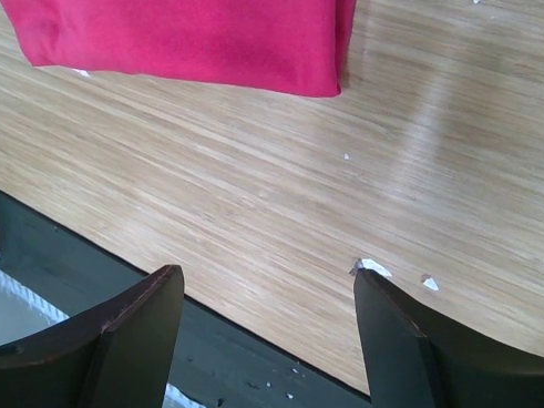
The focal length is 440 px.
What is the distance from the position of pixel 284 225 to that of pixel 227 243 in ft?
0.152

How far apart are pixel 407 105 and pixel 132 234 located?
0.711 ft

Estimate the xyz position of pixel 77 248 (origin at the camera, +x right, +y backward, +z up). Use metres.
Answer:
(-0.162, -0.359, -0.037)

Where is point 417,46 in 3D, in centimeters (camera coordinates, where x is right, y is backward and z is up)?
(5.8, -17.5, 6.3)

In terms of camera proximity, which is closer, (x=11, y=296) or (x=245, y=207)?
(x=245, y=207)

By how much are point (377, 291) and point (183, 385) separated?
296 millimetres

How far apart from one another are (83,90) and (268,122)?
5.34 inches

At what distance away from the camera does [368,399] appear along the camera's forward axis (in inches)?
10.65

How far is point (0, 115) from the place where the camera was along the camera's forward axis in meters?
0.338

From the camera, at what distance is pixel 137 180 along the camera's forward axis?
29.0 centimetres

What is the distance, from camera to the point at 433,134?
18.6 cm

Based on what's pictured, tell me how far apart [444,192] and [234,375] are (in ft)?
0.706

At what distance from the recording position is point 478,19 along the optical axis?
0.161m

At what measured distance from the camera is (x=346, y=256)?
23.4 centimetres

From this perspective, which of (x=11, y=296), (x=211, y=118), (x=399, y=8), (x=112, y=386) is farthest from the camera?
(x=11, y=296)

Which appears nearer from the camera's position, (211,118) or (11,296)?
(211,118)

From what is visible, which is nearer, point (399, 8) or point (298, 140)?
point (399, 8)

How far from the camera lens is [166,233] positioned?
298mm

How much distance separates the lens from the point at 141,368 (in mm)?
103

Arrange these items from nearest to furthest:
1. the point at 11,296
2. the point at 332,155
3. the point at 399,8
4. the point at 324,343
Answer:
the point at 399,8
the point at 332,155
the point at 324,343
the point at 11,296

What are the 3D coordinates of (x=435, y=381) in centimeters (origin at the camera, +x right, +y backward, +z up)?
(2.8, -7.3, -3.1)

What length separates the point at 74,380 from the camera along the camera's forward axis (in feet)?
0.226
